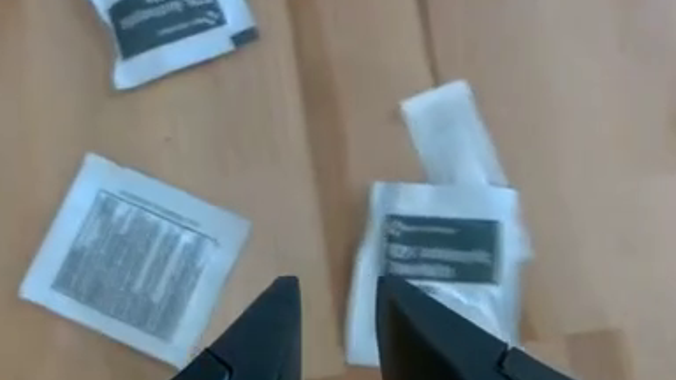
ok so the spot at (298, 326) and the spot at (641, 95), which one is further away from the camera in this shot spot at (641, 95)
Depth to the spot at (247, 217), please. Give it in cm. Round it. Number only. 18
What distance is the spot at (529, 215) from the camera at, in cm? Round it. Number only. 19
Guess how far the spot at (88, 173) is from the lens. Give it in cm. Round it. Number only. 18
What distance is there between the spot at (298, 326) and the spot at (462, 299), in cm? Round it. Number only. 10
